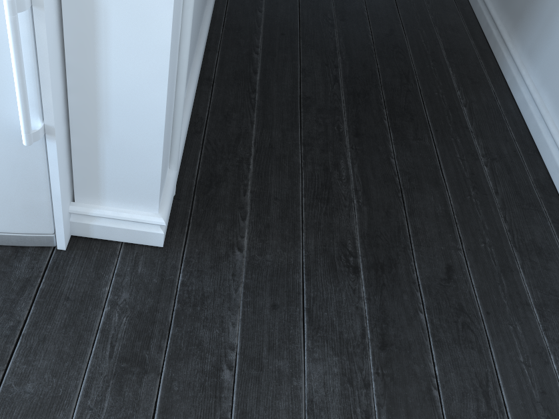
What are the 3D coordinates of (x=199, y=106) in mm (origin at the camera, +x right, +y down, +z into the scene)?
(-294, -376, 2113)

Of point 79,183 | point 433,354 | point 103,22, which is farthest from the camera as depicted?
point 433,354

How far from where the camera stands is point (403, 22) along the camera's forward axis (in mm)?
2816

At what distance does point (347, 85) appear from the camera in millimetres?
2369

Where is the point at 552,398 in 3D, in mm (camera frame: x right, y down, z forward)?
(705, 481, 1604)

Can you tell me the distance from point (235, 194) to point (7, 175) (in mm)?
698

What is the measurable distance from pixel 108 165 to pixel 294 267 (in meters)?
0.60

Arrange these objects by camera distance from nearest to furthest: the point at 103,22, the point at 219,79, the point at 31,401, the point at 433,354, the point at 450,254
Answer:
the point at 103,22 < the point at 31,401 < the point at 433,354 < the point at 450,254 < the point at 219,79

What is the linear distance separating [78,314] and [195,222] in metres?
0.42

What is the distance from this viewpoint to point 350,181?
200 centimetres

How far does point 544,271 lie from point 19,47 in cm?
163

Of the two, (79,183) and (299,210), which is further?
(299,210)

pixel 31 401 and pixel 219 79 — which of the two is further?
pixel 219 79

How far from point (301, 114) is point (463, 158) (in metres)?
0.63

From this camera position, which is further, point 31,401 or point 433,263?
point 433,263

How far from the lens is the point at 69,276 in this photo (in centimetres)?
157

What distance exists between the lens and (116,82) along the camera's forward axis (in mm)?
1277

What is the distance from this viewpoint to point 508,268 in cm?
187

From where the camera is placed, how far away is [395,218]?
1924 millimetres

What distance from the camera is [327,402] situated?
148 cm

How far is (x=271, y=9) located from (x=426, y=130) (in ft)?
3.17

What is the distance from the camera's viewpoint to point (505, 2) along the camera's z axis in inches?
108

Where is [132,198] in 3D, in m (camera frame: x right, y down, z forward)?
(-0.39, -0.03, 1.56)
